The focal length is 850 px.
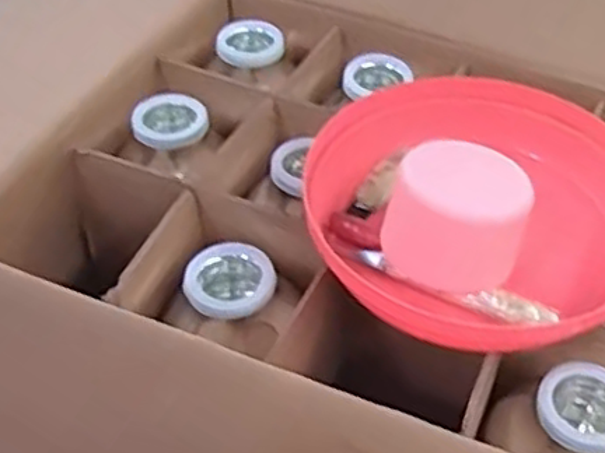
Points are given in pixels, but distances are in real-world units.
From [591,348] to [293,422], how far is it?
19.9 centimetres

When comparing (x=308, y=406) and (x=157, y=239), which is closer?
(x=308, y=406)

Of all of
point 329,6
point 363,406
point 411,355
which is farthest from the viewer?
point 329,6

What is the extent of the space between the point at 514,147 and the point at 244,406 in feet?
0.86

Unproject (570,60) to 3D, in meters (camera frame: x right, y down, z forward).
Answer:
(0.241, -0.149, 0.752)

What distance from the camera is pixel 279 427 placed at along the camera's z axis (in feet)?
1.61

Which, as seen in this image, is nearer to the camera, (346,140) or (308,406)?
(308,406)

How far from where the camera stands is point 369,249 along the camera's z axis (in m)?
0.55

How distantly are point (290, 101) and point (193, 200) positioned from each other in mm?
145

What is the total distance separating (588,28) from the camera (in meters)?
0.74

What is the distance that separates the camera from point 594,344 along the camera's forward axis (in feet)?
1.75

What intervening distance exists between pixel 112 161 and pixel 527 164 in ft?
1.00

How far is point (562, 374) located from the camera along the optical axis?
49.3 cm

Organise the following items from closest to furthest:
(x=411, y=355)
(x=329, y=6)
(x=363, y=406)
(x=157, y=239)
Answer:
(x=363, y=406)
(x=157, y=239)
(x=411, y=355)
(x=329, y=6)

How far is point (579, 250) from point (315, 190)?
18.2 cm

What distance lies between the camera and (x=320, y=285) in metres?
0.55

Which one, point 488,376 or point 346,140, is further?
point 346,140

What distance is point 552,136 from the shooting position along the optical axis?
585mm

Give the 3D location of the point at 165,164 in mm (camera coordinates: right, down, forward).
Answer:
(-105, -48, 658)

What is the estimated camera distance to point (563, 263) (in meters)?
0.56

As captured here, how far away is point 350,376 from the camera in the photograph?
665 millimetres

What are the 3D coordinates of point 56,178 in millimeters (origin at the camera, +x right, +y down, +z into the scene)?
(-182, -36, 633)

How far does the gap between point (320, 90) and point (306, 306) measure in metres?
0.27
